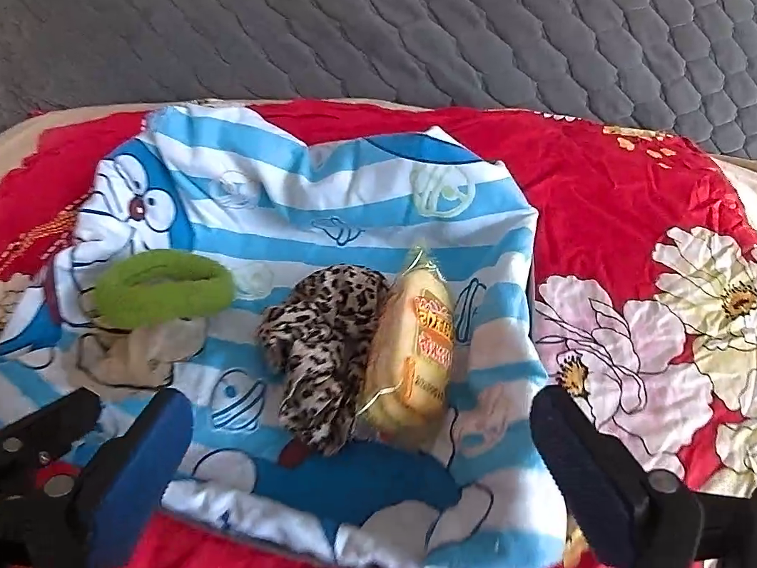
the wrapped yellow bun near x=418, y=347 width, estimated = 4.0 centimetres
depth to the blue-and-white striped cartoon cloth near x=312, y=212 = 27.9 centimetres
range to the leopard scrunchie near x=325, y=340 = 21.9 centimetres
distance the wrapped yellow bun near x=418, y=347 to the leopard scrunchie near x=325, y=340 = 4.9 centimetres
